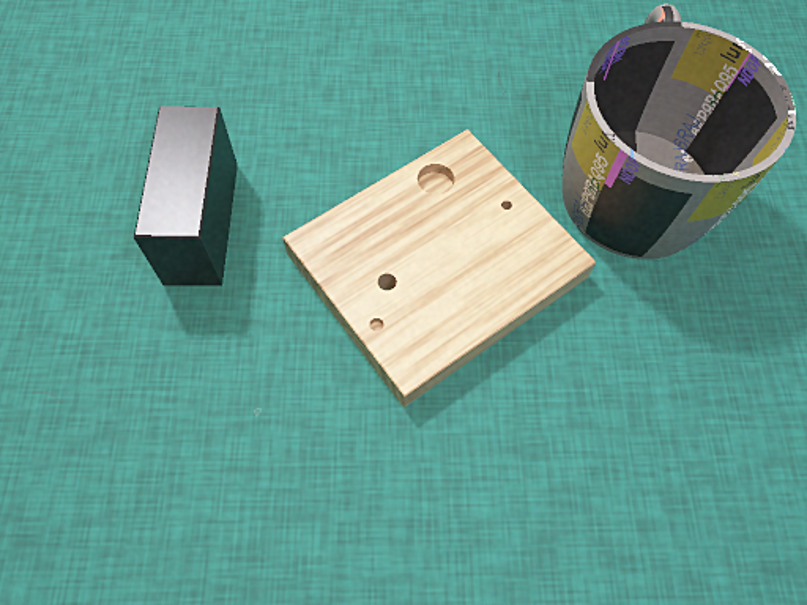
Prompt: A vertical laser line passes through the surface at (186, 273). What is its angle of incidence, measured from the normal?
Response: ~90°

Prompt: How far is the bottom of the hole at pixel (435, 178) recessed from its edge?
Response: ~0.6cm

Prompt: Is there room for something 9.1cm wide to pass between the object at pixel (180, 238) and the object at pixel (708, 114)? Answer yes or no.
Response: Yes

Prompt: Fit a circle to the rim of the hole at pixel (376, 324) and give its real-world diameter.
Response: ~0.6cm

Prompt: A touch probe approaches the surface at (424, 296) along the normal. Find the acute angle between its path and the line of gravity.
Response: ~0°

